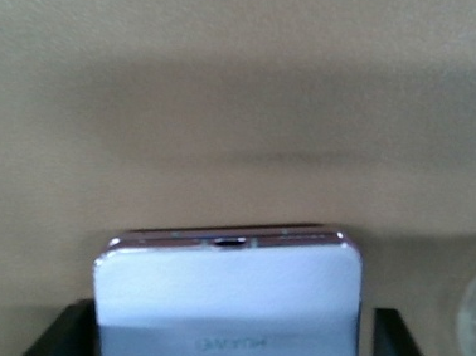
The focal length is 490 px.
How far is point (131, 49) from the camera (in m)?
0.131
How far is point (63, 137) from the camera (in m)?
0.134
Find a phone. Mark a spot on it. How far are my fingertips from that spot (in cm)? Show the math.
Where the fingertips would meet: pixel (238, 321), depth ≈ 16.4 cm
Phone: pixel (227, 339), depth ≈ 13.8 cm
Forward = object depth - fingertip depth = 13.8 - 16.4 = -2.6 cm
Right of the fingertips ≈ -0.1 cm
Down from the fingertips ≈ -0.4 cm
Total distance = √(forward² + right² + down²) = √((-2.6)² + (-0.1)² + (-0.4)²) = 2.6 cm
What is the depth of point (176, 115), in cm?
13.6
